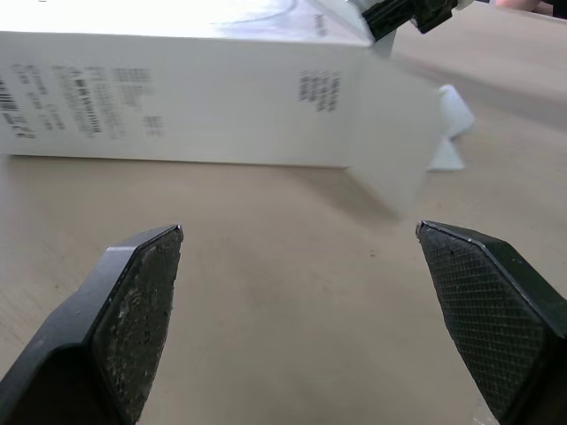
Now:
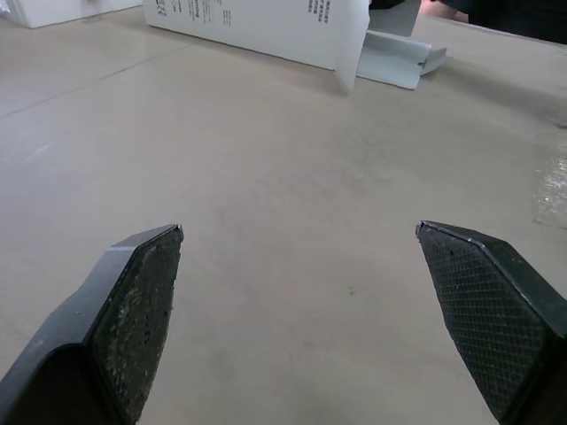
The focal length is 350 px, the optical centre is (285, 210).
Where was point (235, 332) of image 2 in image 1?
[266, 272]
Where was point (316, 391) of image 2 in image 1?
[327, 323]
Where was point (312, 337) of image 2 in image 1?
[331, 285]
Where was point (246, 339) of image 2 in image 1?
[275, 279]
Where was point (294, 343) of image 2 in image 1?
[315, 287]
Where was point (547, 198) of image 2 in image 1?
out of view
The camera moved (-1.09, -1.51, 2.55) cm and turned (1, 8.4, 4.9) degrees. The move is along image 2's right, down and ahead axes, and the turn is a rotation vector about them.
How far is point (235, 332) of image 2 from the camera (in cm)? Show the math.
Same point in image 1: (266, 272)
Lens distortion: small
Corrected for the turn = (266, 272) rotated by (-1, -8.4, -4.9) degrees = (219, 283)
Shift in y = 283 - 332 = -49 px
Pixels from centre = 283 - 210 = 73 px
Depth = (focal length * move down - pixels from centre * move ahead) / shift = (350 * (-1.51) - 73 * 2.55) / (-49) = (-528.5 - 186.15) / (-49) = -714.65 / (-49) = 14.6 cm
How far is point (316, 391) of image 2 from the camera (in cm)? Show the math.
Same point in image 1: (327, 323)
Lens distortion: small
Corrected for the turn = (327, 323) rotated by (-1, -8.4, -4.9) degrees = (285, 327)
Shift in y = 327 - 391 = -64 px
Pixels from centre = 327 - 210 = 117 px
Depth = (focal length * move down - pixels from centre * move ahead) / shift = (350 * (-1.51) - 117 * 2.55) / (-64) = (-528.5 - 298.35) / (-64) = -826.85 / (-64) = 12.9 cm
